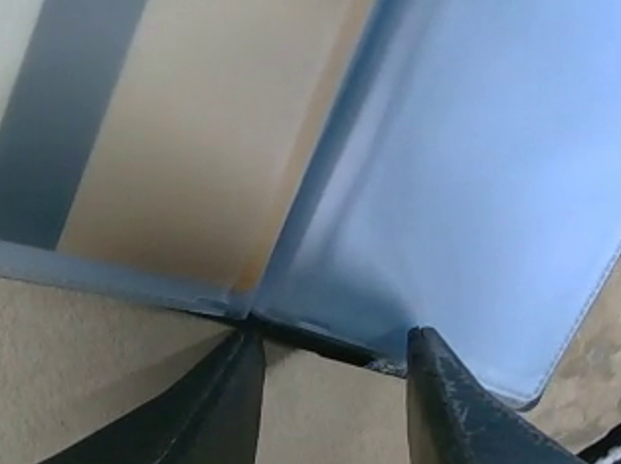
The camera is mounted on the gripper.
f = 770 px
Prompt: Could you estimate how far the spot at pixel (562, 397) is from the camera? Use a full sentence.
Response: The depth of the spot at pixel (562, 397) is 201 millimeters.

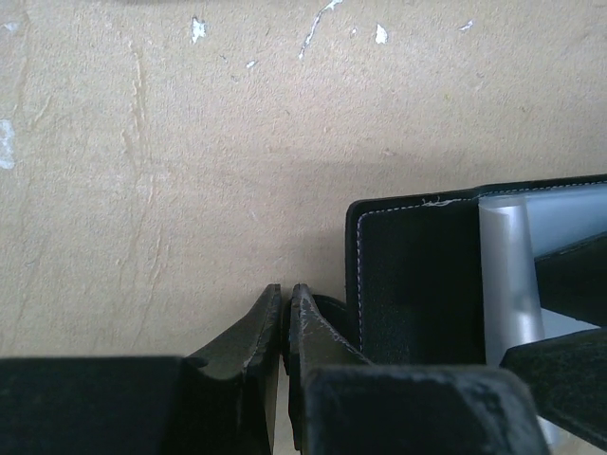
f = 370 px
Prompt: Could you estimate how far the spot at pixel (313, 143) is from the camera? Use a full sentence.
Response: The depth of the spot at pixel (313, 143) is 148 millimeters.

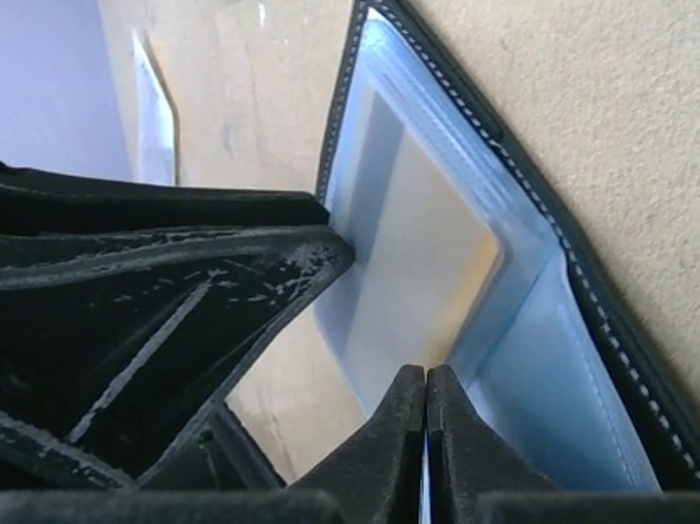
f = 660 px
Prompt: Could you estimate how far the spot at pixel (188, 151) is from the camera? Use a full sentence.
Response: The depth of the spot at pixel (188, 151) is 394 millimeters.

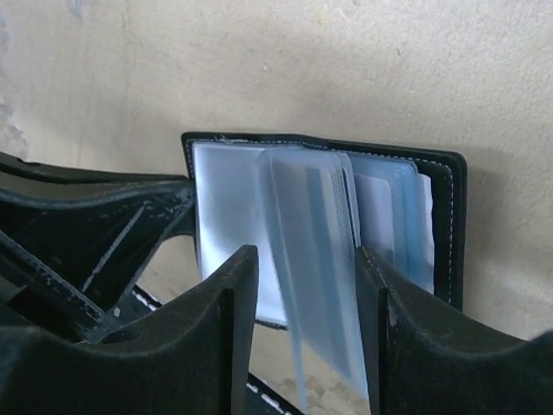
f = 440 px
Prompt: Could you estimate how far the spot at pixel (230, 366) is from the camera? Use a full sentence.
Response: The depth of the spot at pixel (230, 366) is 95 millimeters.

